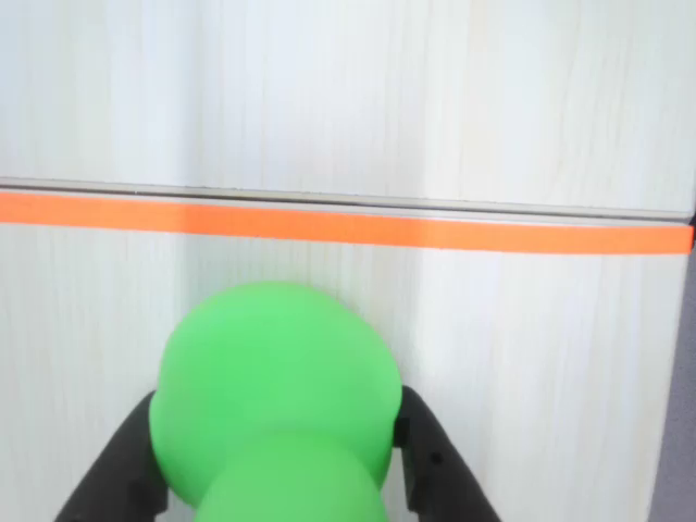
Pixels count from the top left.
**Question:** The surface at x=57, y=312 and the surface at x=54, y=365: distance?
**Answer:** roughly 1.6 cm

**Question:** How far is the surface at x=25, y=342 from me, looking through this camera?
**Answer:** roughly 11.8 cm

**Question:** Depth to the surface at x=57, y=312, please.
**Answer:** roughly 11.8 cm

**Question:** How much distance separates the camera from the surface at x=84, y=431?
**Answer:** roughly 11.7 cm

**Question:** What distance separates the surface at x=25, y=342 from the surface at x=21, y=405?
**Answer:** roughly 1.9 cm

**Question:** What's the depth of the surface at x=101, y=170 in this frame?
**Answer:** roughly 11.4 cm

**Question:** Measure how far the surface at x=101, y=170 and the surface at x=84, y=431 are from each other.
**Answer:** roughly 8.0 cm

